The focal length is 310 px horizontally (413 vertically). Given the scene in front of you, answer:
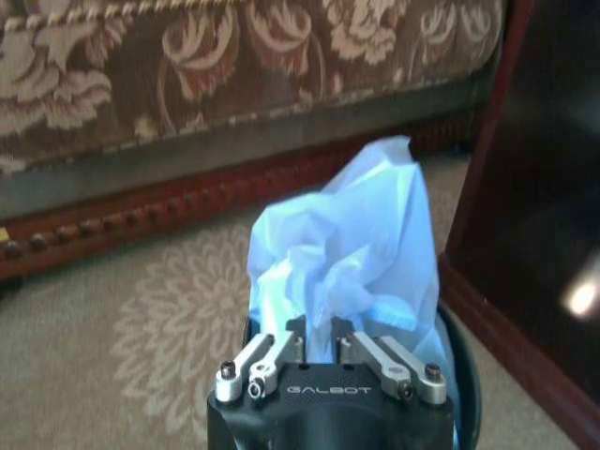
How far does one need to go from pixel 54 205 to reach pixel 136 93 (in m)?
0.252

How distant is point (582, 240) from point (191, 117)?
66.7 centimetres

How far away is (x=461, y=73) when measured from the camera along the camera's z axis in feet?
2.901

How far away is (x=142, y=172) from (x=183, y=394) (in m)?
0.343

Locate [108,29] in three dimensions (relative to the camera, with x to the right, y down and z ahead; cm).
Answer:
(-30.1, -22.8, 46.2)

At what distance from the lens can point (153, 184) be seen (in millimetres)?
649

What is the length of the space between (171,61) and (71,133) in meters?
0.176

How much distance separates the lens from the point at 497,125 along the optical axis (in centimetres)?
54.9

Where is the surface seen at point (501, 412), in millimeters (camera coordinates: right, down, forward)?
(349, 245, 538)

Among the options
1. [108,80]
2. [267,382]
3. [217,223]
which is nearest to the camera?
[267,382]

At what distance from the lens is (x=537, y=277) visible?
0.534 meters

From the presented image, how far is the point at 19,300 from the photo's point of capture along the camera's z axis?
2.089ft

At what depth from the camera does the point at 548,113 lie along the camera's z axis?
48.4 cm

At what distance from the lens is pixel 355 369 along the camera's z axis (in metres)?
0.140

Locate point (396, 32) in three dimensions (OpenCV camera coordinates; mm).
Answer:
(216, -349, 721)

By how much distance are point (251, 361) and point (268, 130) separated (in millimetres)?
635

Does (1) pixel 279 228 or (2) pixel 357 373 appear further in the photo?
(1) pixel 279 228

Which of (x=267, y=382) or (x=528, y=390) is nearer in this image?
(x=267, y=382)

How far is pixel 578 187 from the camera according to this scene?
0.469 metres

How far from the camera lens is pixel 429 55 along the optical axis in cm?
79.3

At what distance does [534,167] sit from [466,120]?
675 millimetres

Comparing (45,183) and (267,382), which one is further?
(45,183)

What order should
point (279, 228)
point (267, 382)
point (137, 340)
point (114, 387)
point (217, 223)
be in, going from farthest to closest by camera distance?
point (217, 223), point (137, 340), point (114, 387), point (279, 228), point (267, 382)
